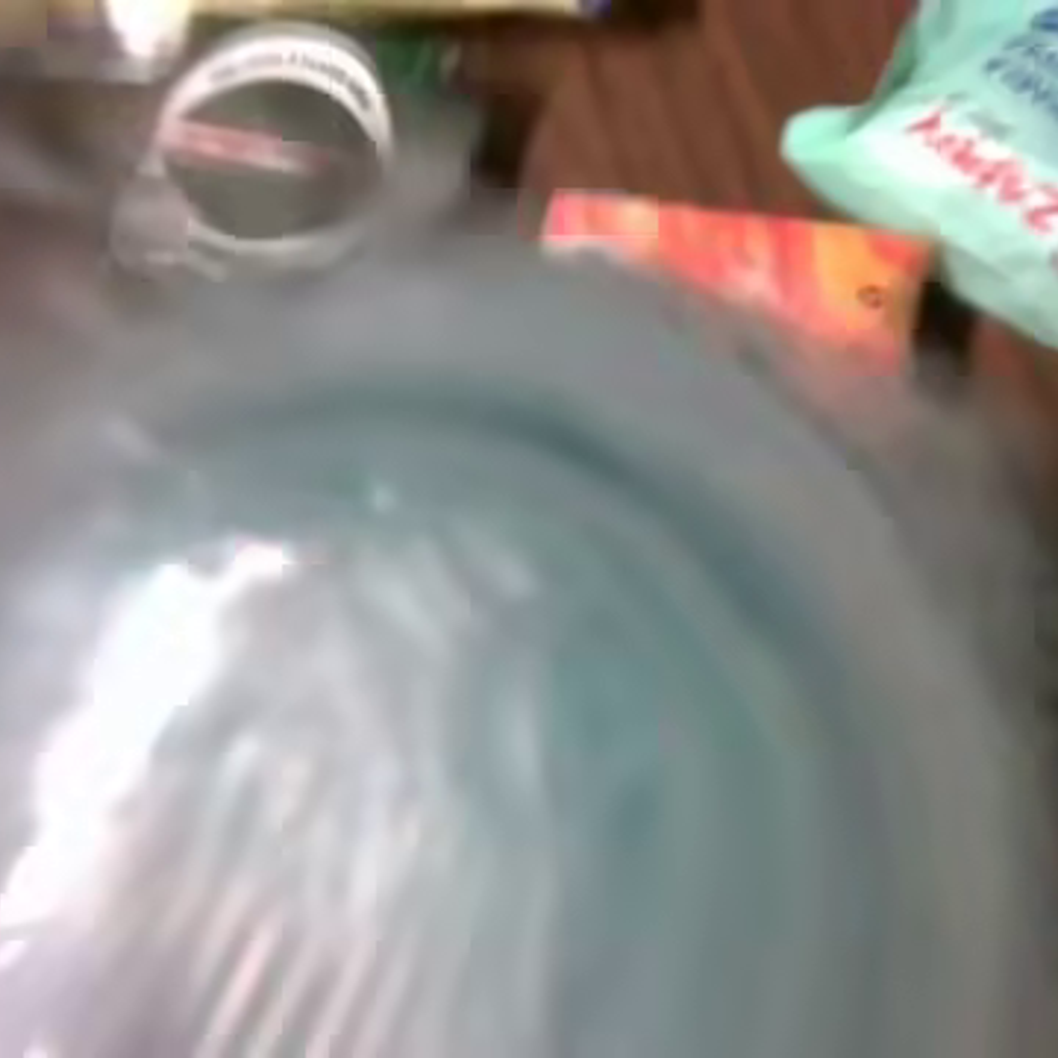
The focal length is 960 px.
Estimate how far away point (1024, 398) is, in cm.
19.2
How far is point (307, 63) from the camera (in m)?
0.19
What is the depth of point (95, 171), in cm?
22.7
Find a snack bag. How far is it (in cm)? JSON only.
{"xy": [830, 277], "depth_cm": 17.3}
